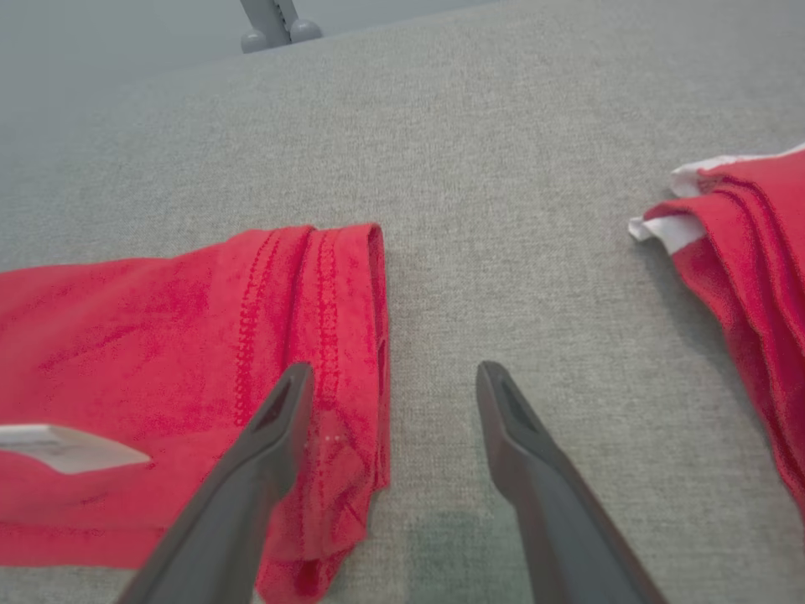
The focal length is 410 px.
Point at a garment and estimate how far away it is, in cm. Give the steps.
Location: (101, 336)
Edges: (120, 260), (120, 567)
Size in the image = 567 - 260 = 307 px
True size: about 10.8 cm
Depth = focal length * true size / size in the image = 410 * 10.8 / 307 = 14.4 cm
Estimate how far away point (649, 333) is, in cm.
12.4
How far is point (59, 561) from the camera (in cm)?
12.7
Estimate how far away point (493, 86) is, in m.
0.194
